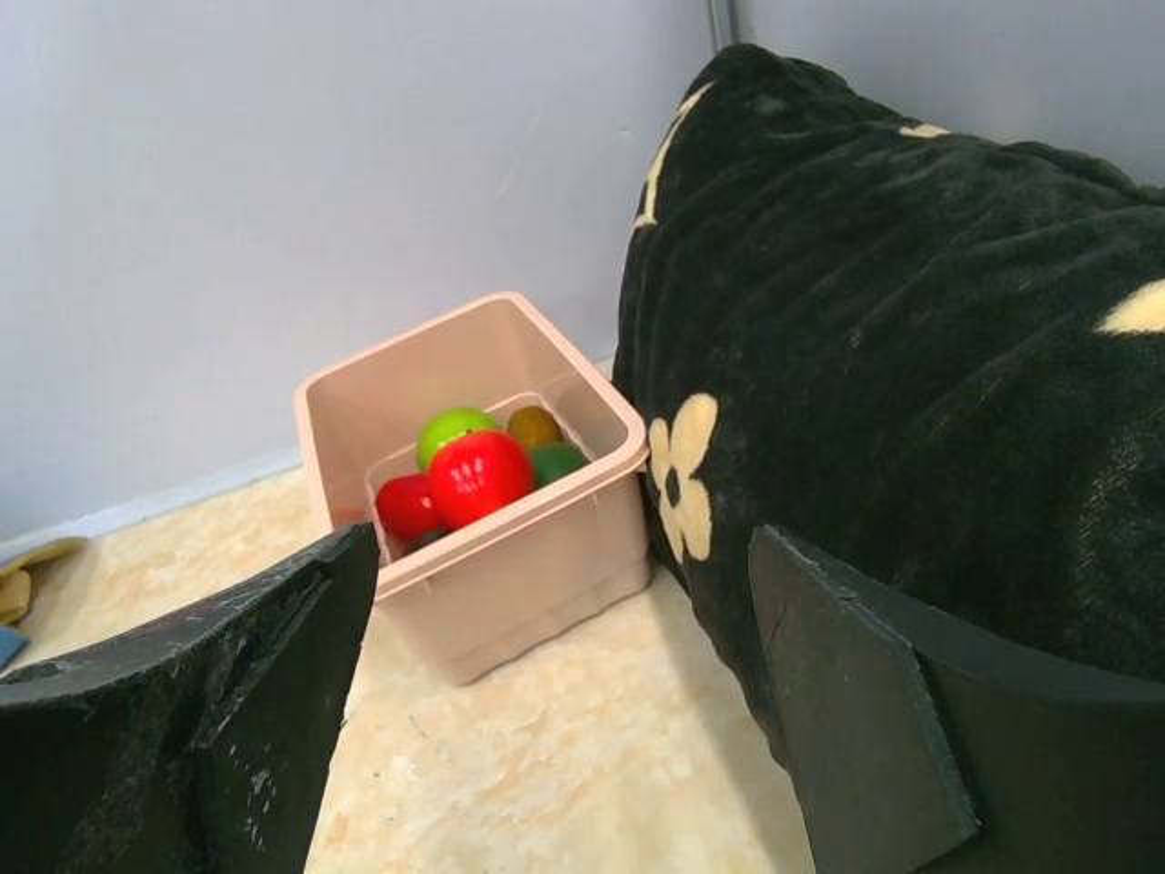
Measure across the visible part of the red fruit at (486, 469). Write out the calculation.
True span ≈ 7.4 cm
Edge pixels: (432, 496), (524, 451)
Span in pixels = sqrt((524 - 432)^2 + (496 - 451)^2) = 102 px
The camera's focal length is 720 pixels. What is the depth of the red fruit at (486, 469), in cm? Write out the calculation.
Distance = focal length * true span / span in pixels = 720 * 7.4 / 102 = 52.2 cm
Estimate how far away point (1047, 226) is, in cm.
24.8
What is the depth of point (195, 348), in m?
0.718
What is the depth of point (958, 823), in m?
0.071
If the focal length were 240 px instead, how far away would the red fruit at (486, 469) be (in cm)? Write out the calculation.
Distance = focal length * true span / span in pixels = 240 * 7.4 / 102 = 17.4 cm
